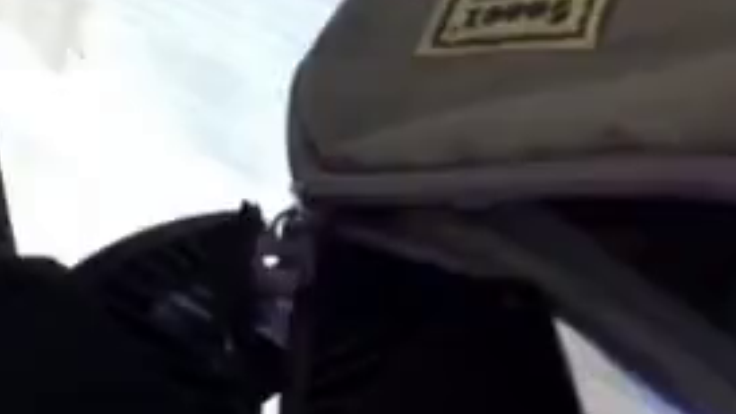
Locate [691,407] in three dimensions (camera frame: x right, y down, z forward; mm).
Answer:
(55, 34, 180)

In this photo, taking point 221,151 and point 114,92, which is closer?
point 221,151

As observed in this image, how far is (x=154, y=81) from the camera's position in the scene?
397mm

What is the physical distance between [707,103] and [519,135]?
34 mm

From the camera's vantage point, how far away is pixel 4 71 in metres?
0.48

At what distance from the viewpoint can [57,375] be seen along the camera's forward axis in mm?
129

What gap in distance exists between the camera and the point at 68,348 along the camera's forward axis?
13.3 centimetres

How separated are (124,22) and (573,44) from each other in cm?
24.0

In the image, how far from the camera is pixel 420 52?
211mm

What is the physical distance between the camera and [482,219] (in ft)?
0.64

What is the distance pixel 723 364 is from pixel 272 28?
0.662ft

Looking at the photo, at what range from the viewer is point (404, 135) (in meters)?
0.20

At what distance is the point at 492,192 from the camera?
19.3 centimetres

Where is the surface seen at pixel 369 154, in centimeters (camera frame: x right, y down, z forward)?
(0.0, -1.1, 20.0)

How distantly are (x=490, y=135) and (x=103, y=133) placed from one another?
0.28 metres

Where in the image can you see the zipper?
[269, 254]
